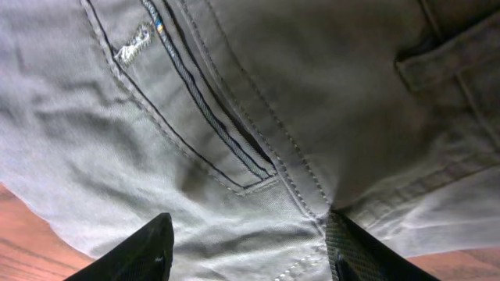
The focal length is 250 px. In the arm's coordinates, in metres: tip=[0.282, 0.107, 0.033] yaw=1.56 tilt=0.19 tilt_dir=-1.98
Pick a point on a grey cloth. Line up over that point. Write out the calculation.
Grey cloth: pixel (348, 86)
Where the gripper would land: (255, 201)
Error right in the image ≈ 0.032 m
Error up in the image ≈ 0.052 m
Image right, in the arm's axes = (cos(yaw), sin(yaw)) = (cos(1.56), sin(1.56)) = (0.011, 1.000)
Image up, in the arm's axes = (-sin(yaw), cos(yaw)) = (-1.000, 0.011)
Move = error right × image right + error up × image up = 0.032 × (0.011, 1.000) + 0.052 × (-1.000, 0.011) = (-0.052, 0.033) m
New position = tip + move = (0.282, 0.107) + (-0.052, 0.033) = (0.230, 0.140) m
Distance to move = √((-0.052)² + 0.033²) = 0.062 m
Lined up to begin with (within 0.02 m)? 0.062 ≥ 0.02, so no
